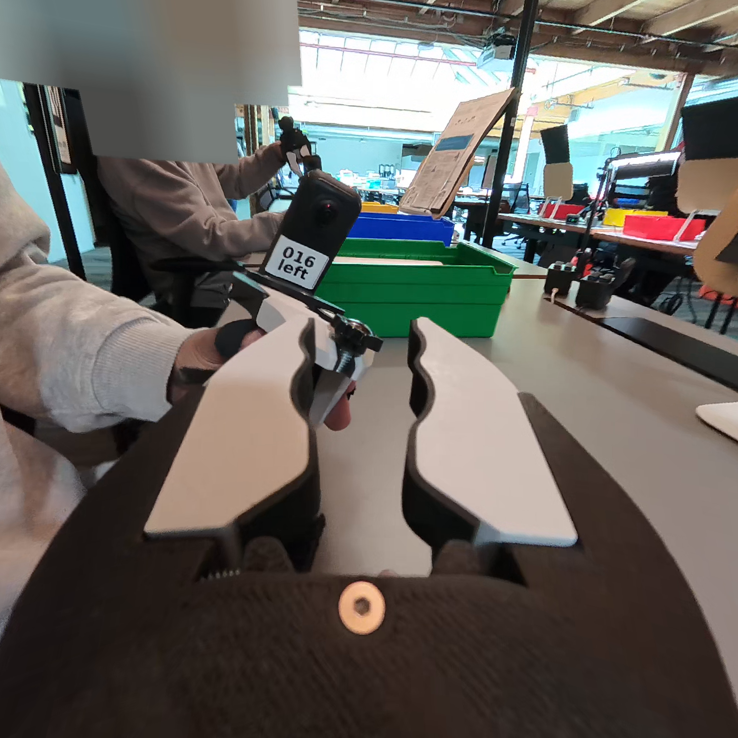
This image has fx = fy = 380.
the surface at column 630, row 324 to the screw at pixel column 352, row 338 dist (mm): 634
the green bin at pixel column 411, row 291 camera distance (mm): 477
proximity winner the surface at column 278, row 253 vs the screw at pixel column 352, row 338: screw at pixel column 352, row 338
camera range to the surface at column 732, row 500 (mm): 280
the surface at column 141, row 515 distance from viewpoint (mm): 66
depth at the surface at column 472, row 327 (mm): 520
